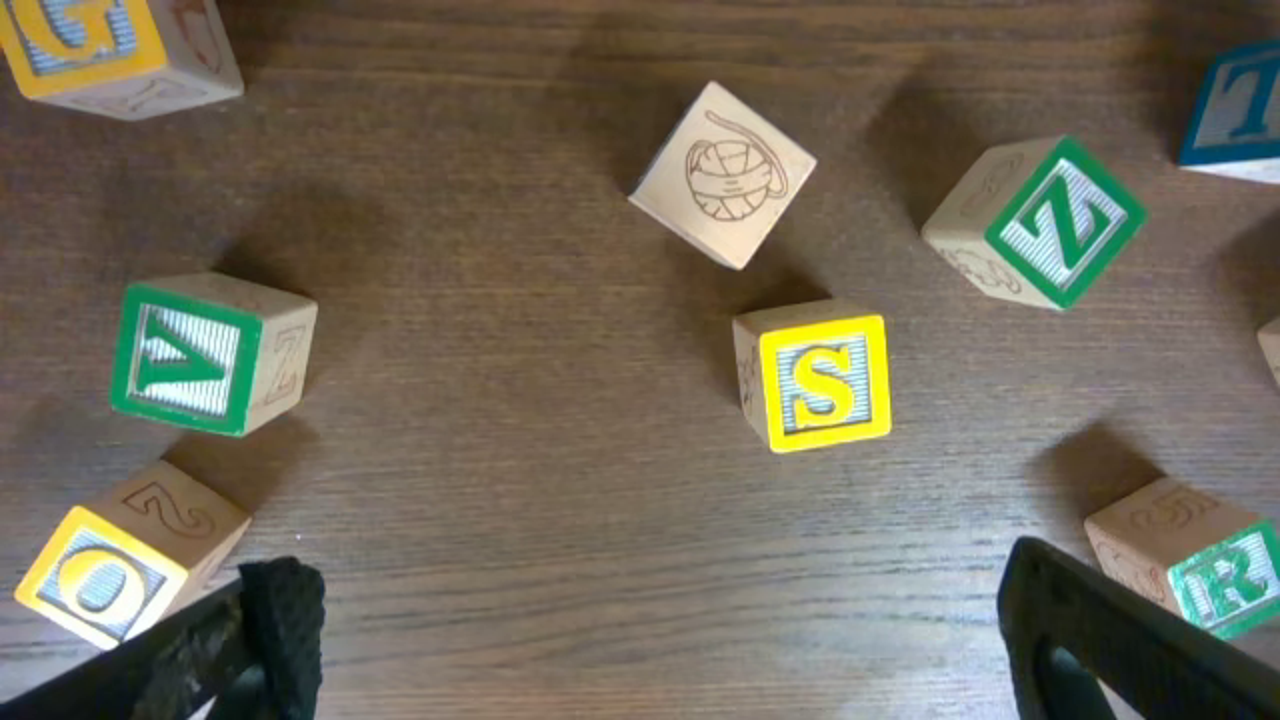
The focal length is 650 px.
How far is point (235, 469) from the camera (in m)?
0.183
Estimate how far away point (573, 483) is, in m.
0.190
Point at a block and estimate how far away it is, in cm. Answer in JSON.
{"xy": [727, 177], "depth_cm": 14.5}
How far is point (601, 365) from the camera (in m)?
0.183
